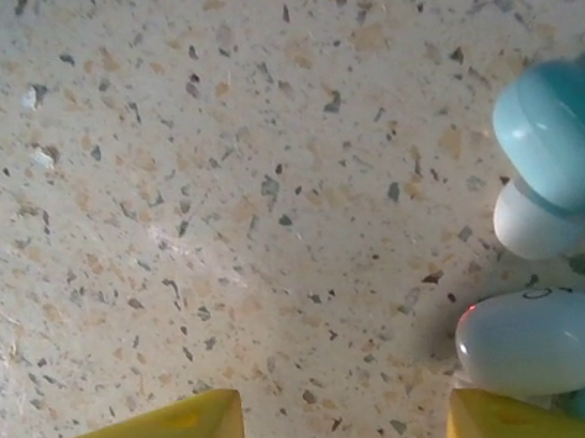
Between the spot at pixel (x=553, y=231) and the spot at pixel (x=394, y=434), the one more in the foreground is the spot at pixel (x=553, y=231).
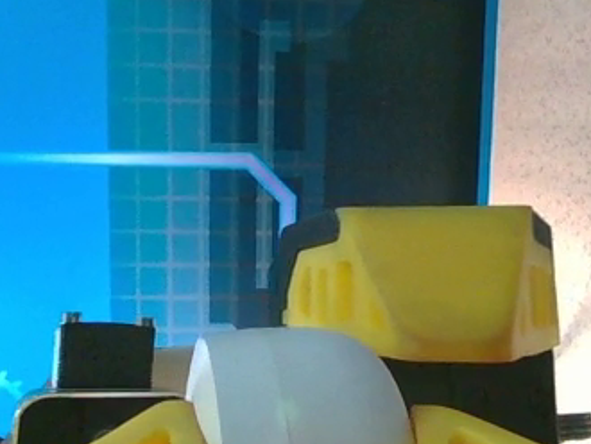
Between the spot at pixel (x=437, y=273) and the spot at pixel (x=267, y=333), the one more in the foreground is the spot at pixel (x=267, y=333).
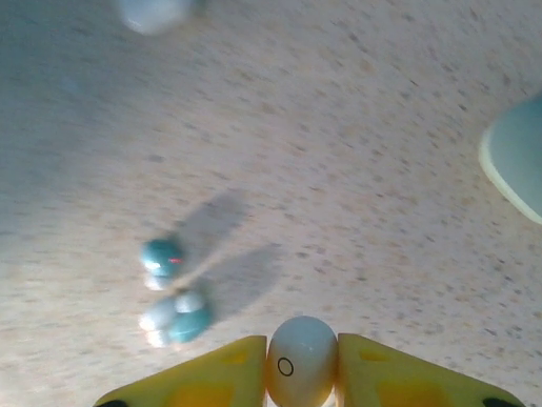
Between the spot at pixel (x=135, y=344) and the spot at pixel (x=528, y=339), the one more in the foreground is the spot at pixel (x=528, y=339).
